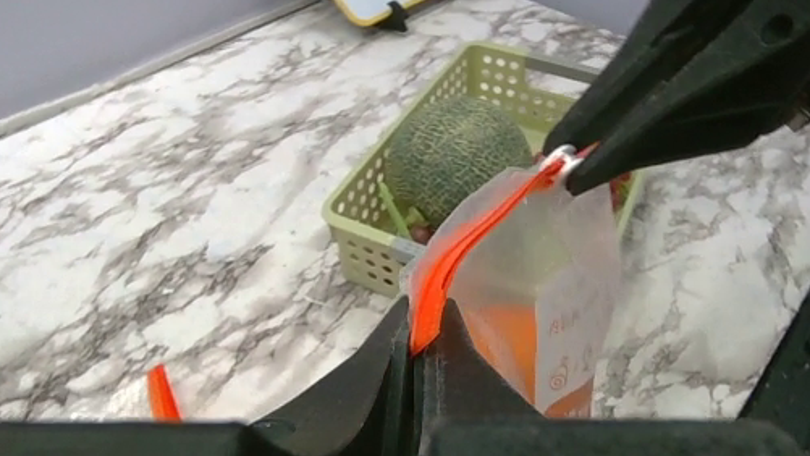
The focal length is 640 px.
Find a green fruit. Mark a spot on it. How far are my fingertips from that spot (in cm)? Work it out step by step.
Where the fingertips would meet: at (422, 310), depth ≈ 14.9 cm
Green fruit: at (459, 141), depth ≈ 46.9 cm
Forward = object depth - fingertip depth = 46.9 - 14.9 = 32.0 cm
Right of the fingertips ≈ 1.2 cm
Down from the fingertips ≈ -8.5 cm
Total distance = sqrt(forward^2 + right^2 + down^2) = sqrt(32.0^2 + 1.2^2 + (-8.5)^2) = 33.1 cm
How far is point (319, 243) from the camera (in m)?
0.55
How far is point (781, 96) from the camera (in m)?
0.21
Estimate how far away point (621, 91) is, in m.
0.21
